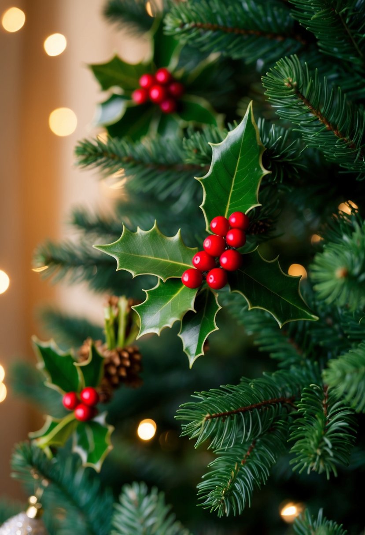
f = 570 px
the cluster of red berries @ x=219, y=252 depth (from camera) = 30.7 cm
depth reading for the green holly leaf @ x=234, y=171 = 30.8 cm
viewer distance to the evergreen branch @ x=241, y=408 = 30.9 cm
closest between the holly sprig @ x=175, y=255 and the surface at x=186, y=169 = the holly sprig @ x=175, y=255
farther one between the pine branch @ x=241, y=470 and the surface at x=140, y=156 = the surface at x=140, y=156
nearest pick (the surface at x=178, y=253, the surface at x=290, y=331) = the surface at x=178, y=253
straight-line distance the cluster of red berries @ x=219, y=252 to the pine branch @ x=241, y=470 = 11.8 cm
